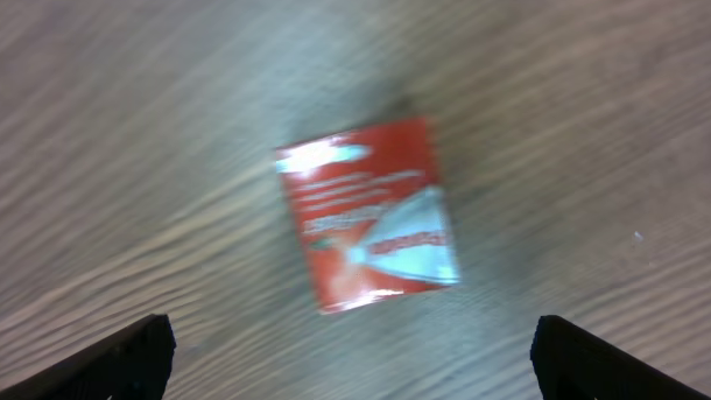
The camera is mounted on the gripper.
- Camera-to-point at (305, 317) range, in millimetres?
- Roughly 228 mm
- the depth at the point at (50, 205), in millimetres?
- Roughly 210 mm
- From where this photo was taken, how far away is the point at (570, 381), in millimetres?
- Roughly 80 mm
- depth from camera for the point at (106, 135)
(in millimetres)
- Roughly 199 mm
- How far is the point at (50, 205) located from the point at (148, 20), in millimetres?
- Roughly 120 mm
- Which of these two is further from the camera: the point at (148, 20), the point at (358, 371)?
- The point at (358, 371)
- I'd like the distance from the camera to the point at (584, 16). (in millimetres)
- Roughly 183 mm
